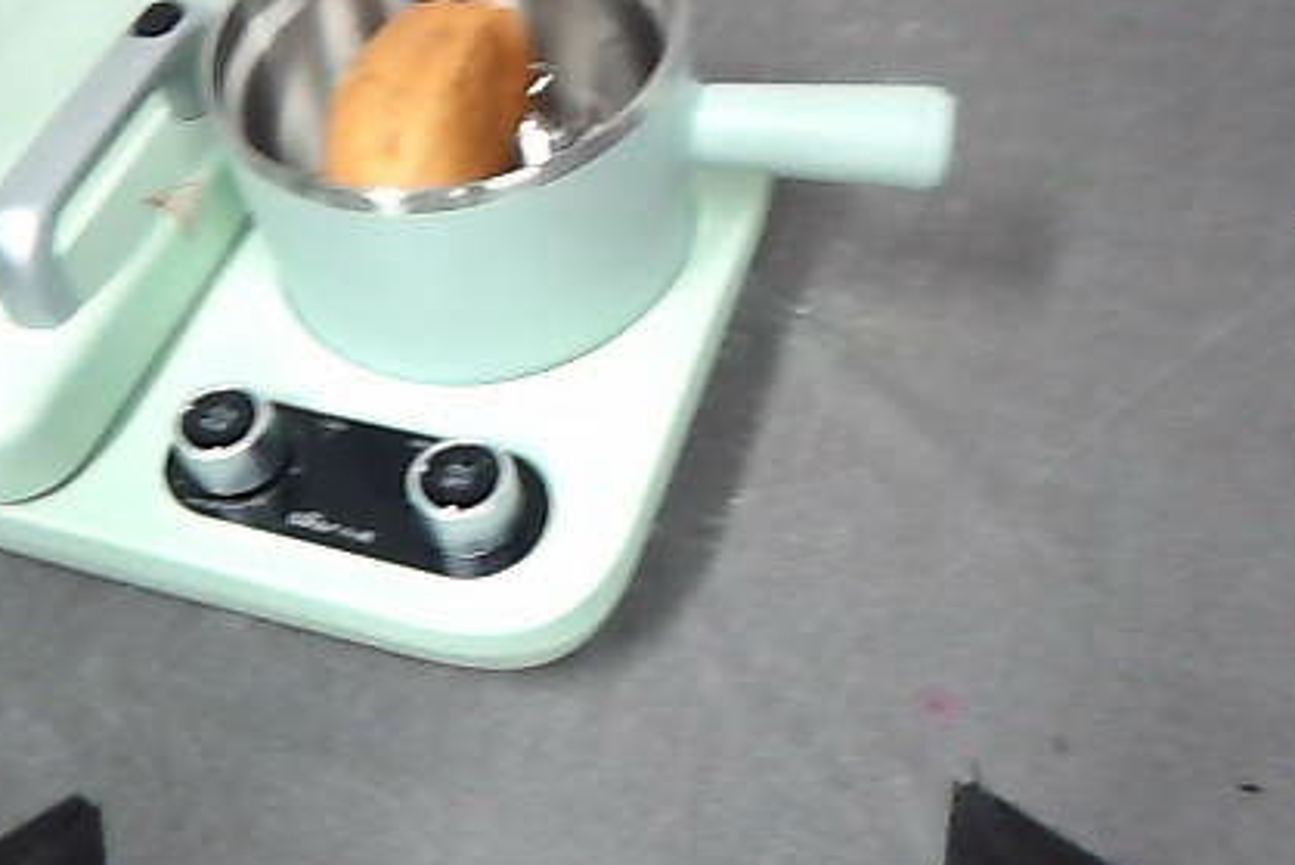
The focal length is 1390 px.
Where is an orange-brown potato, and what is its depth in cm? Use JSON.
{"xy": [425, 91], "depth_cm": 43.3}
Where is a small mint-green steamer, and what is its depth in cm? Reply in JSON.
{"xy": [466, 227], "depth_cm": 41.2}
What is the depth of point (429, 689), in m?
0.467
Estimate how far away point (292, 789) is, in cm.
45.2
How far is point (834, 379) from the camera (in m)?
0.522
